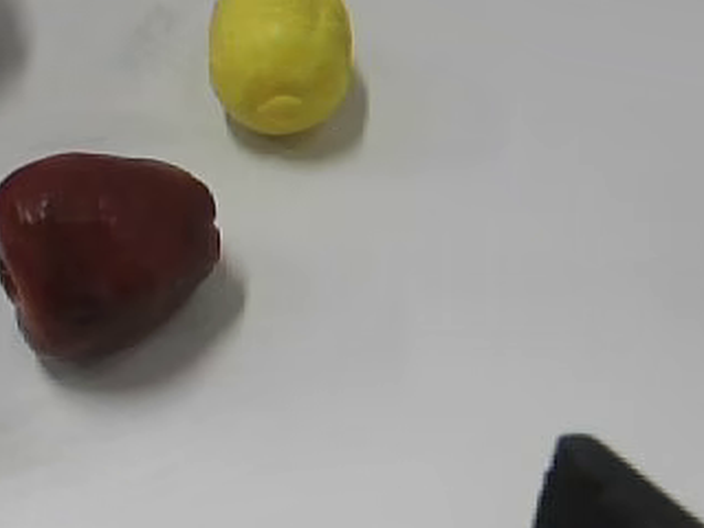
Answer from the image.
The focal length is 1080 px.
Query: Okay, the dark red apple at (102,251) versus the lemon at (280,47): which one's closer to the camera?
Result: The dark red apple, it seems.
